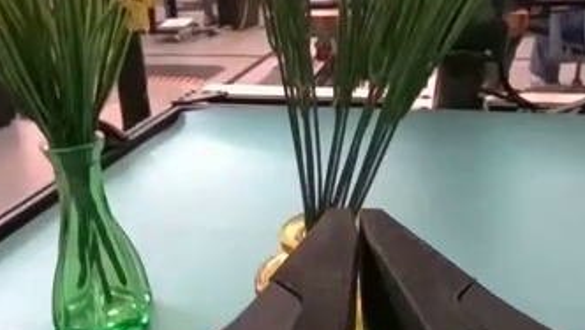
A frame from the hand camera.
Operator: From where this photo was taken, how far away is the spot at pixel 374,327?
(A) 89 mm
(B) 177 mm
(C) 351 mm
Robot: (A)
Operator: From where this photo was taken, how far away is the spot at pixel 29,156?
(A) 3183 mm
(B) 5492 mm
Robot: (A)
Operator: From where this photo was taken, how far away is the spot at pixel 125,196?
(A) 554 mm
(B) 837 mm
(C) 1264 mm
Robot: (A)
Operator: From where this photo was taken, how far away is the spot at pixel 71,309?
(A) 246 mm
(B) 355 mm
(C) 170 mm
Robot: (B)
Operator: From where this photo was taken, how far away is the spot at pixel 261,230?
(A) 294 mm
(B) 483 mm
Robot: (B)
